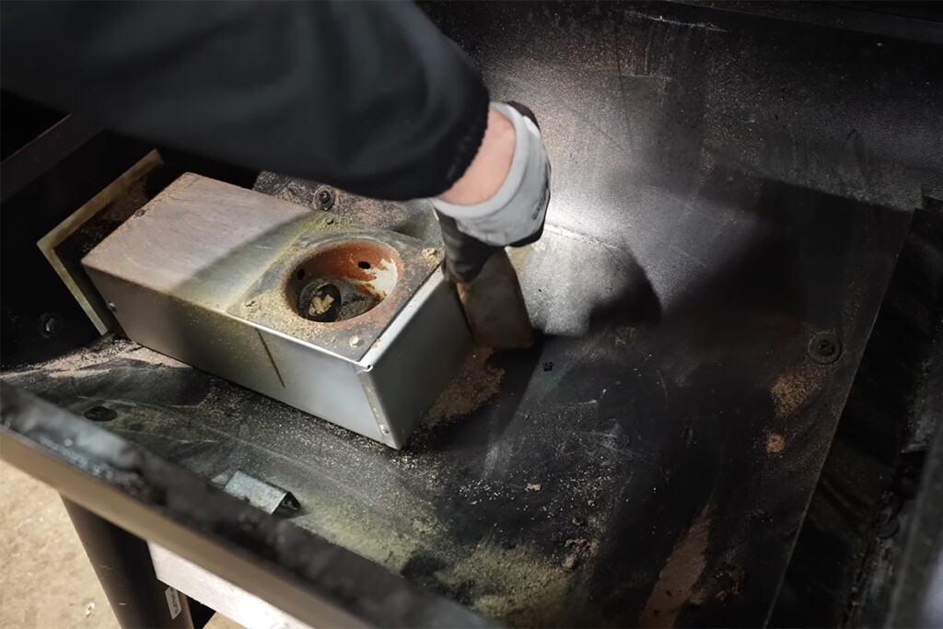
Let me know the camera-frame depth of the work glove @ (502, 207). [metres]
about 0.821 metres
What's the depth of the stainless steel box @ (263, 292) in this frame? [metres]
about 1.016 metres
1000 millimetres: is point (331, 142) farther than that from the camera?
no
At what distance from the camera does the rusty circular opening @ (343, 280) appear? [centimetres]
about 108.2 centimetres
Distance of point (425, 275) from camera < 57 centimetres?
no
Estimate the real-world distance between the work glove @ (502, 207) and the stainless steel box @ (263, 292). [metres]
about 0.274 metres
